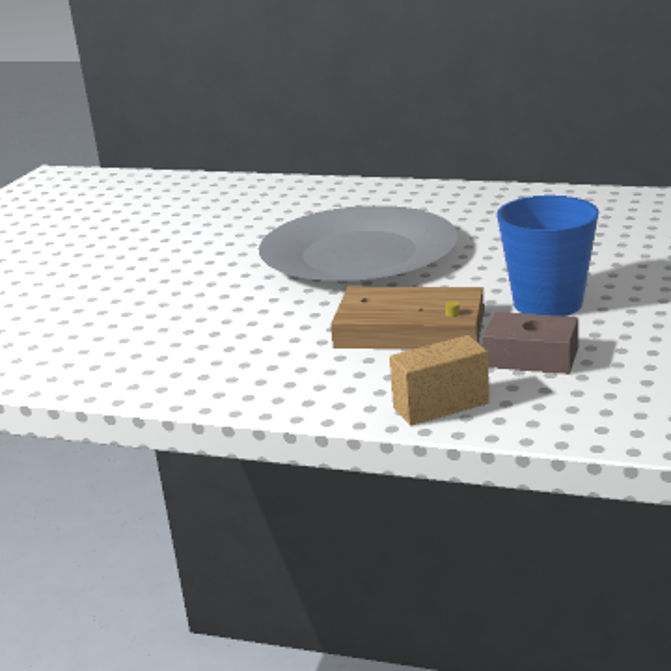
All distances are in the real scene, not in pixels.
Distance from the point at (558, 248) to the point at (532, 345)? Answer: 3.7 in
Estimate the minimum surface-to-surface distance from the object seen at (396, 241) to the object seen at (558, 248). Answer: 3.3 in
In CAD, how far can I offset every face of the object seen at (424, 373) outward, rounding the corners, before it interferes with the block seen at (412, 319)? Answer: 2.3 in
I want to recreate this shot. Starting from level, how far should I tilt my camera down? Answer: 26°
